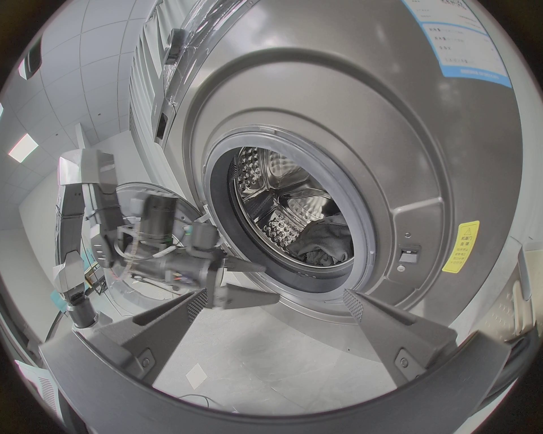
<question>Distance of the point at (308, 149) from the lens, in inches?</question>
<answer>I'd estimate 5 in.</answer>
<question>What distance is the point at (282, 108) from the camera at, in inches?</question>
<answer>I'd estimate 4 in.</answer>
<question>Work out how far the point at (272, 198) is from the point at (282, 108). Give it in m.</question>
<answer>My estimate is 0.47 m.</answer>
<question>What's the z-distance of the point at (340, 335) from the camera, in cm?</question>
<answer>27 cm from the camera.</answer>
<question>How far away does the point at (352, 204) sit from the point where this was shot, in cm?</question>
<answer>12 cm from the camera.</answer>
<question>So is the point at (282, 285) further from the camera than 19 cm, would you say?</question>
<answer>Yes</answer>
